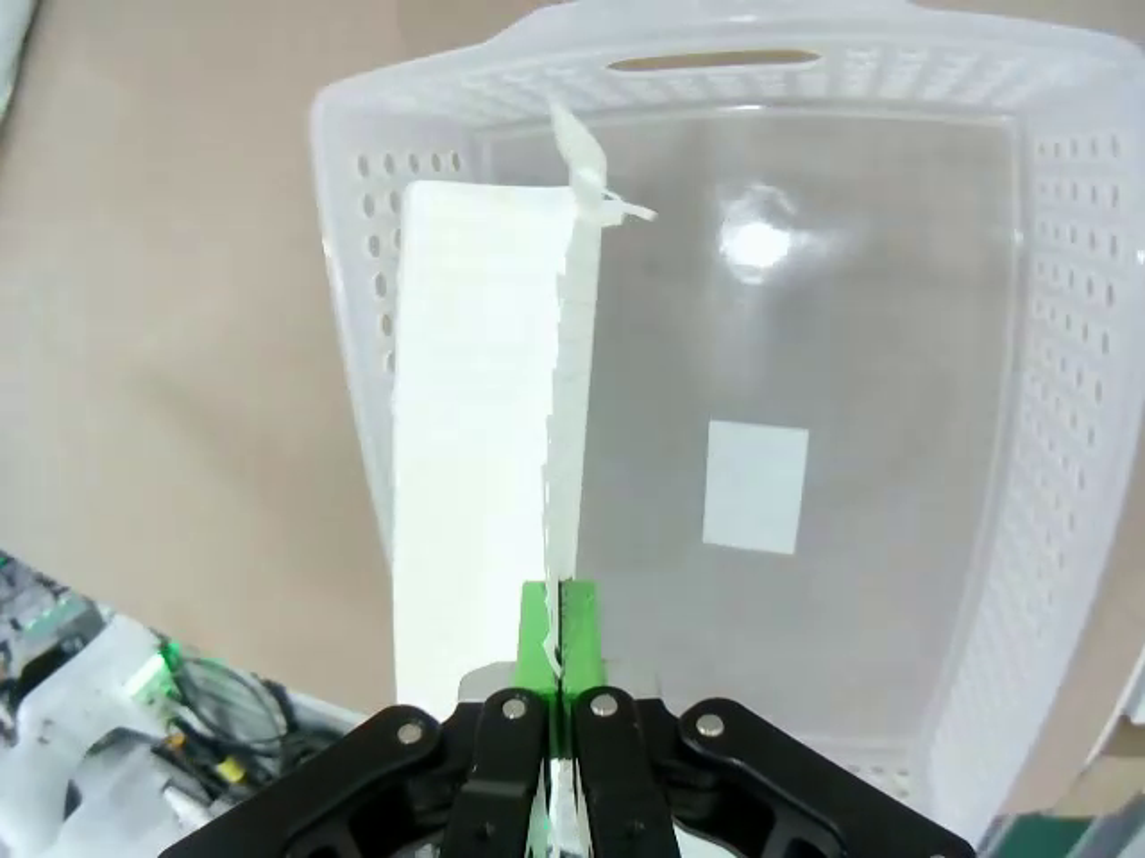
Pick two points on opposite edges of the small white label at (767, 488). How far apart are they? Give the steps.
True size ≈ 3.6 cm
Edge pixels: (705, 483), (803, 492)
Size in pixels = sqrt((803 - 705)^2 + (492 - 483)^2) = 98 px
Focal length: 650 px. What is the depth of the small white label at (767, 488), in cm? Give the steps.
Depth = focal length * true size / size in pixels = 650 * 3.6 / 98 = 23.9 cm
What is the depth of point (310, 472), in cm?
30.9
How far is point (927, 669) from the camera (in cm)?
23.1
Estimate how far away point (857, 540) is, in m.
0.223
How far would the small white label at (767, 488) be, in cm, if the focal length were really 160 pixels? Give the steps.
Depth = focal length * true size / size in pixels = 160 * 3.6 / 98 = 5.9 cm
